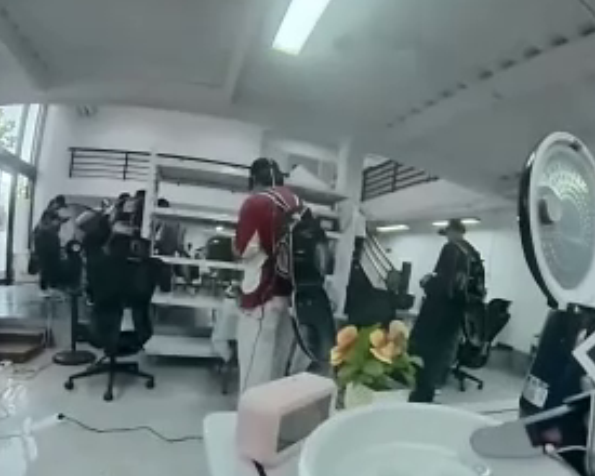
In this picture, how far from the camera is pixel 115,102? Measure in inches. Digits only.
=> 128.5
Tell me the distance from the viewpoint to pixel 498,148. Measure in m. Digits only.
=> 3.730
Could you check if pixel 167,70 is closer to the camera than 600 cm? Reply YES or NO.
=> YES
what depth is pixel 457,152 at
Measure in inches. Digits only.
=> 161.7
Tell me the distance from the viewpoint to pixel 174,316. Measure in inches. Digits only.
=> 140.9
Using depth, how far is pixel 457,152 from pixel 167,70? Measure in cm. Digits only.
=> 338.3
